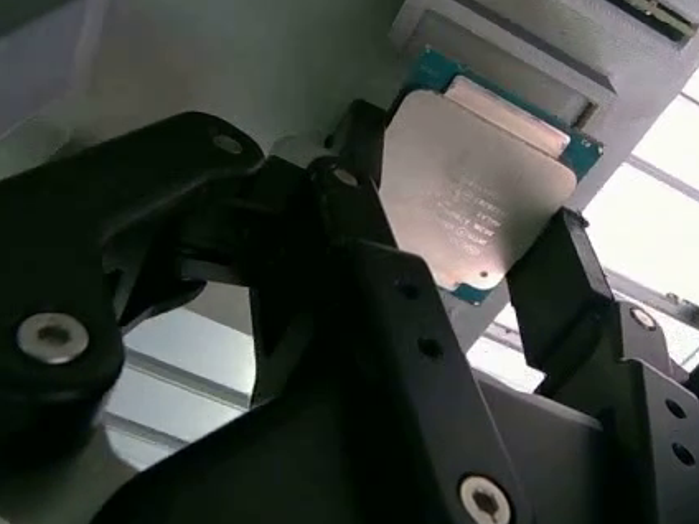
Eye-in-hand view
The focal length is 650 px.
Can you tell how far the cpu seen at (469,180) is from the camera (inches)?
Maybe 5.4 inches.
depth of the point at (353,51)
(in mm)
I'd estimate 168 millimetres.
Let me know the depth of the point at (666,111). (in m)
It's roughly 0.171 metres from the lens.
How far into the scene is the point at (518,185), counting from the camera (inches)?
5.4 inches from the camera.
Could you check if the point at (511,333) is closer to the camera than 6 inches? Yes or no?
no
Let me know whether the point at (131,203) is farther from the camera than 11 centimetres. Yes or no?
no
